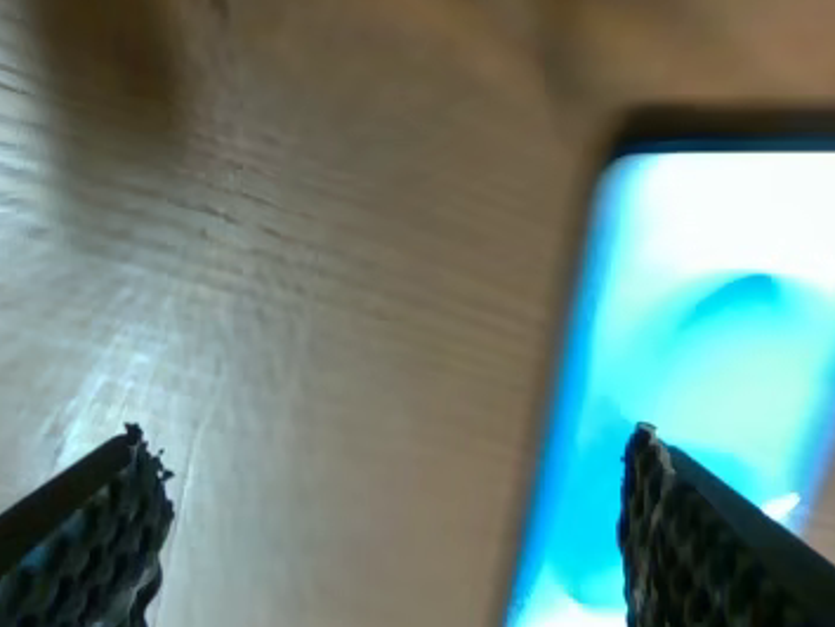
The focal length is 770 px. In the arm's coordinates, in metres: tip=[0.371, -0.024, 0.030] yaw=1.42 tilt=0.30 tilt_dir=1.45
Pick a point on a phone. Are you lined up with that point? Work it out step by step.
Phone: at (763, 208)
Spot straight below the gripper: (327, 322)
Offset right in the picture ≈ 0.074 m
Offset up in the picture ≈ 0.016 m
Picture right, in the arm's axes = (cos(yaw), sin(yaw)) = (cos(1.42), sin(1.42)) = (0.150, 0.989)
Picture up, in the arm's axes = (-sin(yaw), cos(yaw)) = (-0.989, 0.150)
Move = offset right · picture right + offset up · picture up = 0.074 · (0.150, 0.989) + 0.016 · (-0.989, 0.150) = (-0.005, 0.076) m
Target = tip + move = (0.371, -0.024) + (-0.005, 0.076) = (0.366, 0.052) m
Length of the move = √((-0.005)² + 0.076²) = 0.076 m
Lined up (within 0.02 m)? 0.076 ≥ 0.02, so no
